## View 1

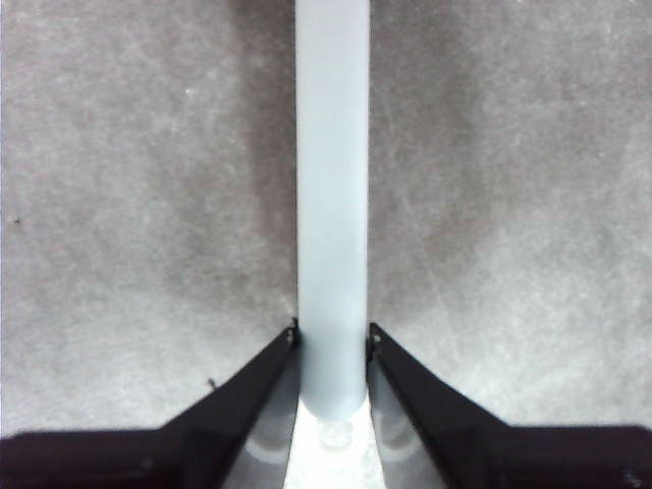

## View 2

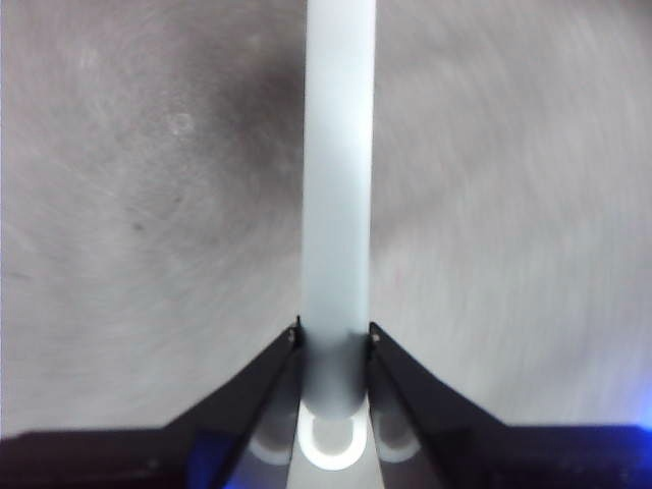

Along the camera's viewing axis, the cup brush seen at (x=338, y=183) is 11 cm out.
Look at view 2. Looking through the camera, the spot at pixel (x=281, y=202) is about 28 cm away.
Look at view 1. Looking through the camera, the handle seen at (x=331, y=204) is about 11 cm away.
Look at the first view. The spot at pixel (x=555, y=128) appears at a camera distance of 15 cm.
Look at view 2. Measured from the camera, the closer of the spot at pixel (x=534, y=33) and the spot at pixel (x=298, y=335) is the spot at pixel (x=298, y=335).
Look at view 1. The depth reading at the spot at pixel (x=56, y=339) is 15 cm.
